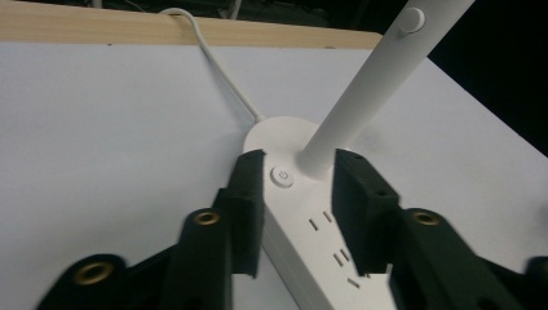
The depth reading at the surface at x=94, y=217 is 15.5 cm.
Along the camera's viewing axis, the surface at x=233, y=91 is 26.8 cm out.
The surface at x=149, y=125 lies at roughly 20.6 cm from the camera.
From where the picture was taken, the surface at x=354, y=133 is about 16.4 cm away.
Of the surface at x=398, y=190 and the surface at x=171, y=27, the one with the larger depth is the surface at x=171, y=27.
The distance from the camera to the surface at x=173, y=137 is 20.8 cm.
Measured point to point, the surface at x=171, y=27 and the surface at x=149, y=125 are 18.8 cm apart.
